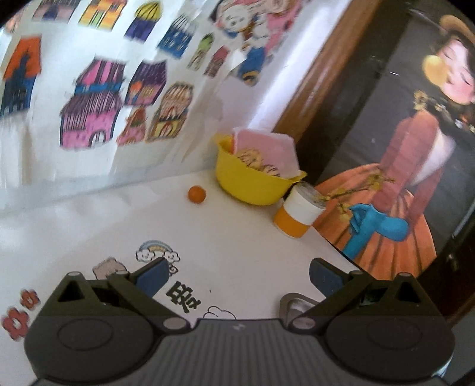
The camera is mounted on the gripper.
Does the orange measure less than 2 inches from side to side?
Yep.
Tell me how far it is between the white table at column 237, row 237 and the orange at column 196, row 194. Answer in inches.
approx 4.1 inches
Depth of the orange from the viewer in inches?
Maybe 15.2 inches.
Need the closer of the drawings and the white table to the camera.
Pretty sure it's the drawings.
